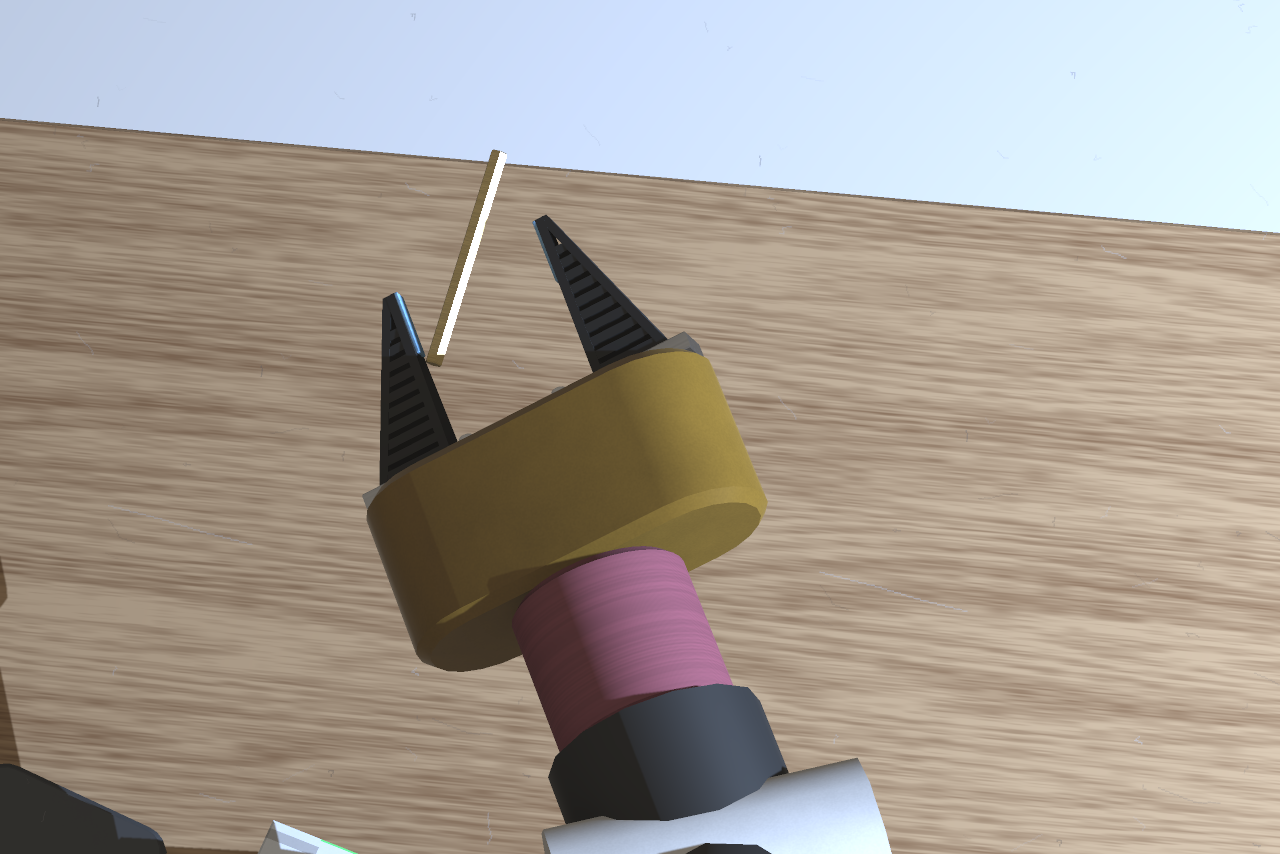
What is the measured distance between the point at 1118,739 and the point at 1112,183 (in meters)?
0.870

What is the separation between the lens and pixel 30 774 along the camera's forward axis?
1706mm

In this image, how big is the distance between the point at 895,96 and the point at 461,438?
3.331 feet

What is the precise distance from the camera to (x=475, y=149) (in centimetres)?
256.0

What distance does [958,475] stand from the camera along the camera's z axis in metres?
1.750

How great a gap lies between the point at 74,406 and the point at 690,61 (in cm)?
86.4

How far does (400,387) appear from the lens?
1.623m

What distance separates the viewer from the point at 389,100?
8.433ft

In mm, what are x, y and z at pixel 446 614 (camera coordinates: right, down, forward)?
(-61, 59, 1566)

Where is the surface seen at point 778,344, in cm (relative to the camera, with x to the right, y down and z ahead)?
(4.9, -2.9, 176.9)

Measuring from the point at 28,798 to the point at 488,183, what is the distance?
10.69 inches

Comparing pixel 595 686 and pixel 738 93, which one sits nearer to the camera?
pixel 595 686

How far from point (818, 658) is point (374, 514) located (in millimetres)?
205

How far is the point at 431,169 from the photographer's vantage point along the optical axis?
1.795 meters

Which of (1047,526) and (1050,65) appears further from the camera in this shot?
(1050,65)

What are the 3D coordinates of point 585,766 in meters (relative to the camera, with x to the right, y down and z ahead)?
(-0.017, 0.105, 1.529)

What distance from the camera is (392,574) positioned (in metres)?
1.587

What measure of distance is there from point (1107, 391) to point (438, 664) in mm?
301

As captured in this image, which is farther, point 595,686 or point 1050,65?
point 1050,65

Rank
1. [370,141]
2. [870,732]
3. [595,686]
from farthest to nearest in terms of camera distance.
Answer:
[370,141] → [870,732] → [595,686]

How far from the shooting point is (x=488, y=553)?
1.566 meters

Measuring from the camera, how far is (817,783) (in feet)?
4.970

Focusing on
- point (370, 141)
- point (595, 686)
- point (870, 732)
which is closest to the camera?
point (595, 686)
